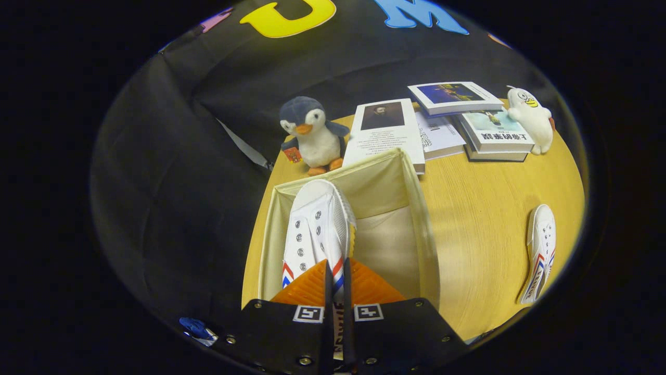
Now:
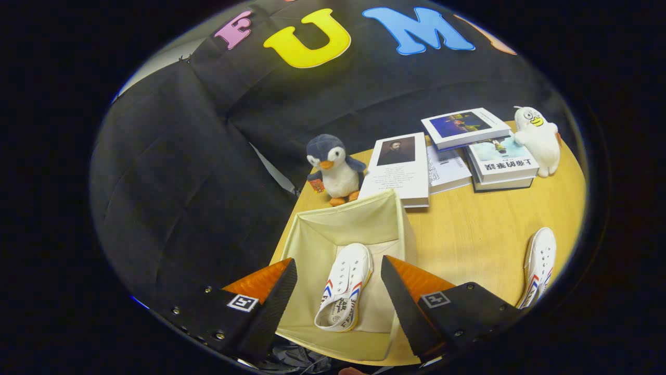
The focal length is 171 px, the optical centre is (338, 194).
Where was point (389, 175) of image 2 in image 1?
[376, 140]
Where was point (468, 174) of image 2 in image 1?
[461, 142]
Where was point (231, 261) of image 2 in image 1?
[209, 250]
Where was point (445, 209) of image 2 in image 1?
[440, 177]
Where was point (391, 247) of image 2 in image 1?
[388, 219]
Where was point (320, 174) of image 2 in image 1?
[296, 142]
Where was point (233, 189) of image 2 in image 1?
[202, 170]
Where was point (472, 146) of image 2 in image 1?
[465, 114]
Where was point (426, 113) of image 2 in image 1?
[412, 83]
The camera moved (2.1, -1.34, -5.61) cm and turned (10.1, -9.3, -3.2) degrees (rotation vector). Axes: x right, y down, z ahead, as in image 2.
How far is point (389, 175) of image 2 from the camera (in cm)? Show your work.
Same point in image 1: (376, 140)
Lens distortion: too large to triangulate
Estimated depth ~ 40.2 cm
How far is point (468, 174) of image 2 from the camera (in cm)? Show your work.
Same point in image 1: (461, 142)
Lens distortion: too large to triangulate
Estimated depth ~ 31.9 cm
